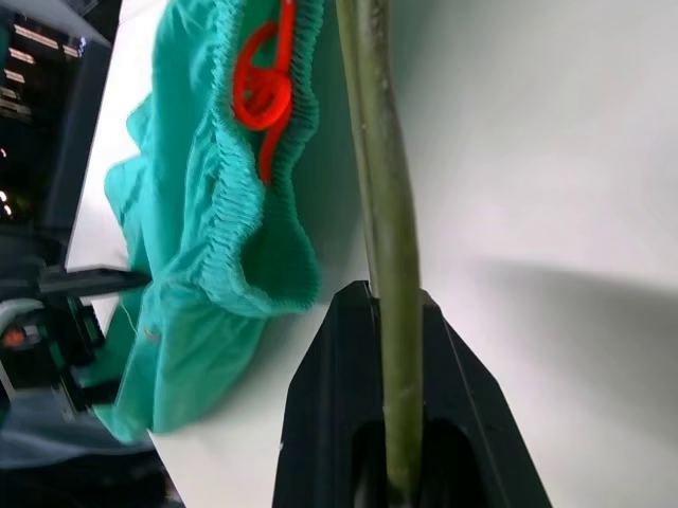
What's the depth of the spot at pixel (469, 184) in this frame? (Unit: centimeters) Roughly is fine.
about 15 cm
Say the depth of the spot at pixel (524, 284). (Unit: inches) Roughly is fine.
about 5 in
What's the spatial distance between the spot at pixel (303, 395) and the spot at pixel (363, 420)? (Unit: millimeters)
about 10 mm
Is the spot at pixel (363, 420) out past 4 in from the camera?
no
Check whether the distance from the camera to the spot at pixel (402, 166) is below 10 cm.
yes
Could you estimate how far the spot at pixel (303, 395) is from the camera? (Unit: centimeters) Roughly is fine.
about 6 cm
